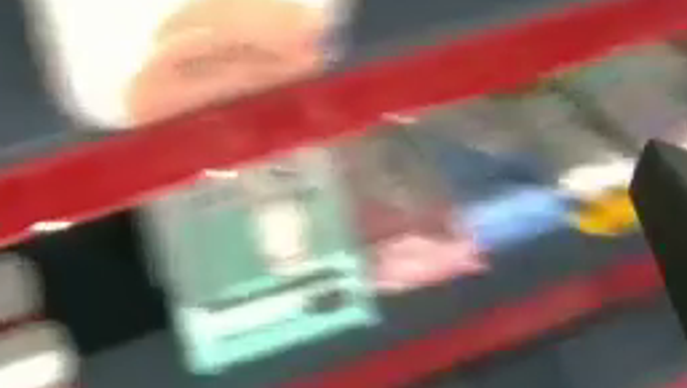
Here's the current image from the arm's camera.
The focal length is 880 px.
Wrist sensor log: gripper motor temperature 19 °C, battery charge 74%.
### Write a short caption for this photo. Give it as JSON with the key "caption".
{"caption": "A blurry, tilted view of colourful packaged items on what looks like a red-edged shelf"}

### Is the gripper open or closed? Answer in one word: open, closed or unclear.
Unclear

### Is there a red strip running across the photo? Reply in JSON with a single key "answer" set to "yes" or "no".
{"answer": "yes"}

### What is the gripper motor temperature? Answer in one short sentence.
The gripper motor temperature is 19 °C.

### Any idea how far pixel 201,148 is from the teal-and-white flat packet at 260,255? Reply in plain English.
It's about 0.328 m.

